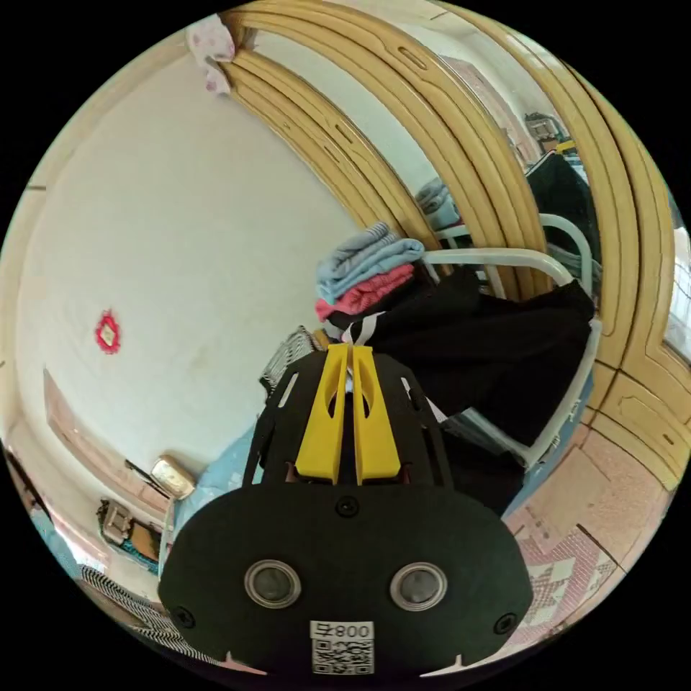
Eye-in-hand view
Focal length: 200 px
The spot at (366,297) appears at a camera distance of 51.9 cm.
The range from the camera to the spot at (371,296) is 51.6 cm.
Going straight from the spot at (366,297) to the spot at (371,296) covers 1.3 cm.
